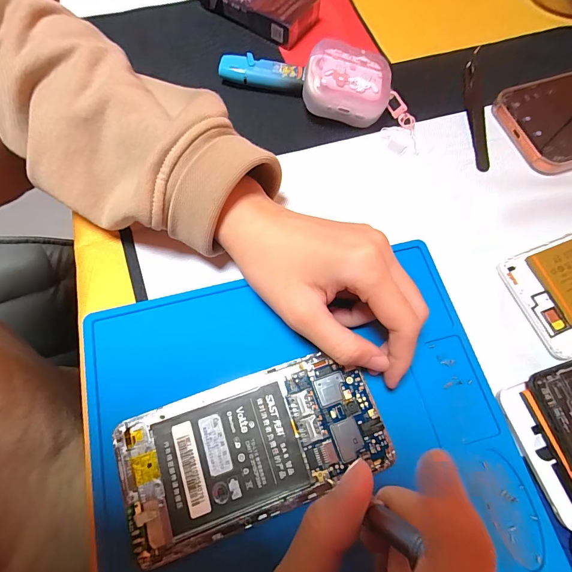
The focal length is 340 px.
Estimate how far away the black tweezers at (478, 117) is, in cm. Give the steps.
Opposite edges: (474, 49), (483, 172)
Physical size across the view: about 10.2 cm
Size in the image = sqrt((483 - 474)^2 + (172 - 49)^2) = 123 px
Distance from the camera = focal length * physical size / size in the image = 340 * 10.2 / 123 = 28.2 cm
